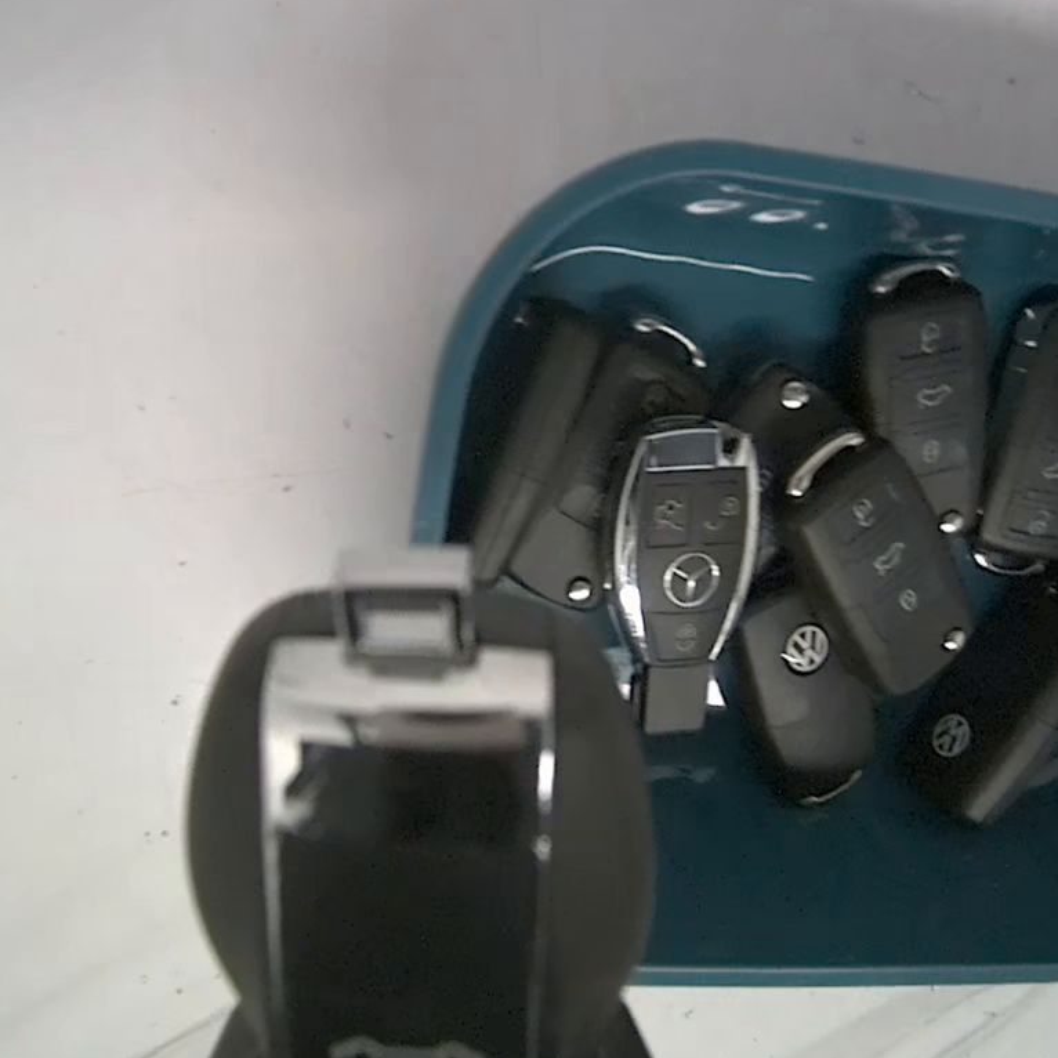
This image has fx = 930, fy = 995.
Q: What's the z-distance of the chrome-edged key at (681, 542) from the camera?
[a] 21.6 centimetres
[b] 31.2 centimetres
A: a
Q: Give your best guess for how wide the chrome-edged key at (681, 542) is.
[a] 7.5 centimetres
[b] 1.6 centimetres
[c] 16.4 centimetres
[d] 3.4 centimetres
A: d
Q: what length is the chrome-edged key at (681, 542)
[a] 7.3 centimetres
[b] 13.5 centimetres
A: a
